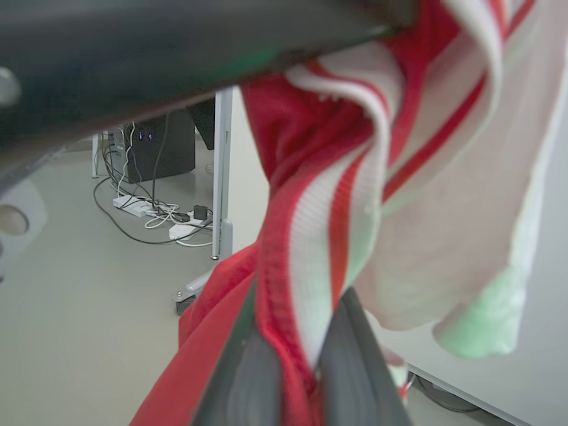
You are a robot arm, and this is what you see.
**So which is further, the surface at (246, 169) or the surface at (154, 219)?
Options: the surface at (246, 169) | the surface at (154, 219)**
the surface at (154, 219)

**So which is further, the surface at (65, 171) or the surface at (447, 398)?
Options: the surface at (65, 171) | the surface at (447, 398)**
the surface at (65, 171)

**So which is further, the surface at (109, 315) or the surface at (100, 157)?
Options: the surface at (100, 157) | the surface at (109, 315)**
the surface at (100, 157)

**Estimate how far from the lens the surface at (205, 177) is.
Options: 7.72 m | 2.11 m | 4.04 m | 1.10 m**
2.11 m

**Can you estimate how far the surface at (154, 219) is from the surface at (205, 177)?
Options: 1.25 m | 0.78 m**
0.78 m

